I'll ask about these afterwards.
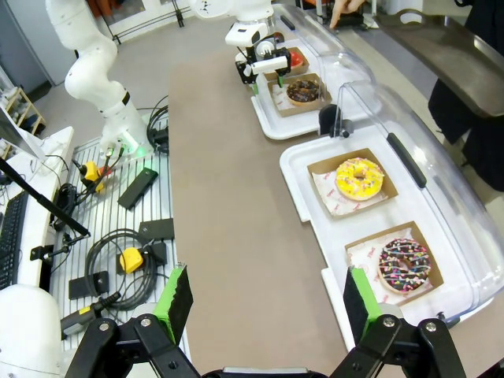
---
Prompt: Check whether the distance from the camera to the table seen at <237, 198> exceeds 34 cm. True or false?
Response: true

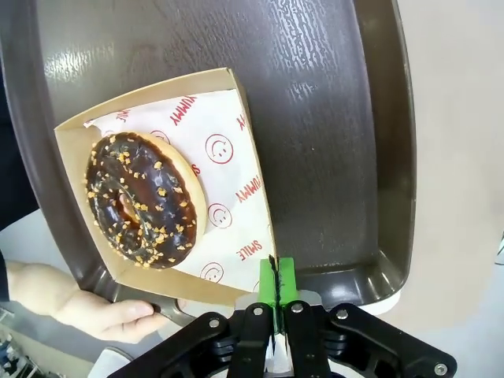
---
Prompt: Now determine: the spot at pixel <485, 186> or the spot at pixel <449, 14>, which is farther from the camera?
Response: the spot at pixel <485, 186>

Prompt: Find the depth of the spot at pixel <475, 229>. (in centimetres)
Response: 40.7 cm

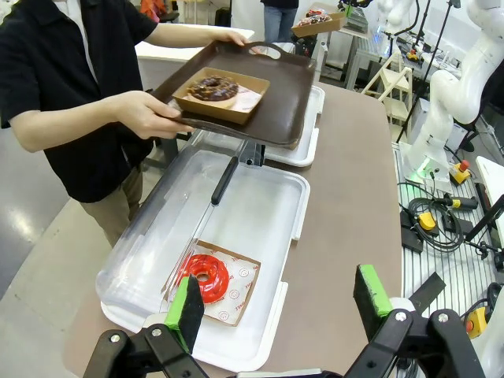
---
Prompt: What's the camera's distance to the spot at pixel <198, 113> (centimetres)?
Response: 51.7 cm

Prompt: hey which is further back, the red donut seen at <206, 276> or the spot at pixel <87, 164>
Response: the spot at pixel <87, 164>

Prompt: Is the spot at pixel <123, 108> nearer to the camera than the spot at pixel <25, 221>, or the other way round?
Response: the spot at pixel <123, 108>

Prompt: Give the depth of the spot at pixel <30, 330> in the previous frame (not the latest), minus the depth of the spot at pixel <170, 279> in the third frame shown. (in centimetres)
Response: 229.1 cm

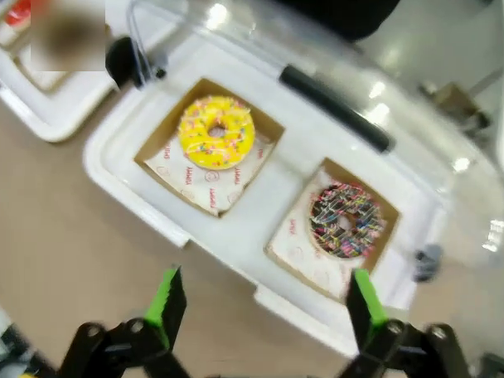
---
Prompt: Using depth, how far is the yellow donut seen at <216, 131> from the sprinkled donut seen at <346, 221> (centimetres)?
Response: 19.6 cm

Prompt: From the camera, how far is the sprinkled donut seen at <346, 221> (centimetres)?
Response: 35.2 cm

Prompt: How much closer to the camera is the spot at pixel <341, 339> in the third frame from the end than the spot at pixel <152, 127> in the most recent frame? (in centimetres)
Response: 28.3 cm

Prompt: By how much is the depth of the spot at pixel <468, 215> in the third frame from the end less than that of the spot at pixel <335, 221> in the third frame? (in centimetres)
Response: 23.0 cm

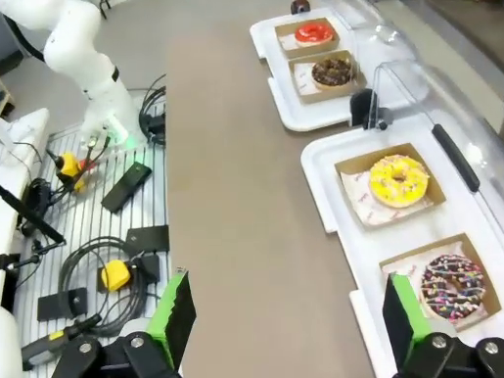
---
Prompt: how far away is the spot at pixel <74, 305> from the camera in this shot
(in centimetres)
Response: 69.5 cm

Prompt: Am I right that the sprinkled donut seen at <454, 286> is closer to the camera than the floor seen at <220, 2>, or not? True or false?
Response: true

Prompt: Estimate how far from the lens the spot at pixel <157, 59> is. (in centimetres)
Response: 265.6 cm

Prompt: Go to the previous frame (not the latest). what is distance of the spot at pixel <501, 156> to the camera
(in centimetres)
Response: 48.7 cm

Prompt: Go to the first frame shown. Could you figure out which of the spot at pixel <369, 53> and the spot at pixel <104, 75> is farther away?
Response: the spot at pixel <369, 53>

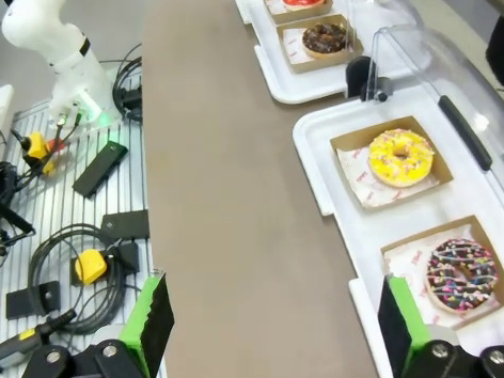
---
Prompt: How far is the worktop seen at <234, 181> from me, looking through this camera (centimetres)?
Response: 59.7 cm

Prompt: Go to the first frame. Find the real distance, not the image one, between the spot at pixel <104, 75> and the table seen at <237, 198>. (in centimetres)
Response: 55.9 cm

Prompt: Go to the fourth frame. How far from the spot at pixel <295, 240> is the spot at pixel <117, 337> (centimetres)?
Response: 29.3 cm

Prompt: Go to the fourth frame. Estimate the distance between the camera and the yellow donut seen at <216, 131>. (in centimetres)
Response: 38.0 cm

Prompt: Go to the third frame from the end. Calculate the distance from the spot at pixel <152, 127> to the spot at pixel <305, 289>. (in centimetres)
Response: 28.2 cm

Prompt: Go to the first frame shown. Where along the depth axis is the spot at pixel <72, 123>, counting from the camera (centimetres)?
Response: 258.5 cm

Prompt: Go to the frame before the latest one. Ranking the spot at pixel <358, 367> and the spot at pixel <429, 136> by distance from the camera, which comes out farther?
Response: the spot at pixel <429, 136>

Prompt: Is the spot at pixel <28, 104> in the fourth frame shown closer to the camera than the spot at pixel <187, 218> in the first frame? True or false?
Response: true

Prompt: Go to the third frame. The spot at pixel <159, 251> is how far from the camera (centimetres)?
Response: 53.4 cm

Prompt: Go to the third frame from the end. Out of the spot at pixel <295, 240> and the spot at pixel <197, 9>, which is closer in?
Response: the spot at pixel <197, 9>

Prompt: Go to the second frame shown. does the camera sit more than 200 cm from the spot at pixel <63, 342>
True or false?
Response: true

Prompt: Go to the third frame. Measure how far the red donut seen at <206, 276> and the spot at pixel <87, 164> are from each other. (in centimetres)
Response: 42.4 cm

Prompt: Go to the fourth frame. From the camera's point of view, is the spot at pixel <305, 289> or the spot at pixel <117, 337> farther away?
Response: the spot at pixel <305, 289>

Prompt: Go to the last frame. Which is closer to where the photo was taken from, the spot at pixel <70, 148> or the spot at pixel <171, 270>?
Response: the spot at pixel <171, 270>

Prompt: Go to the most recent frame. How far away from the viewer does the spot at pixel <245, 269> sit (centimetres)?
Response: 51.7 cm

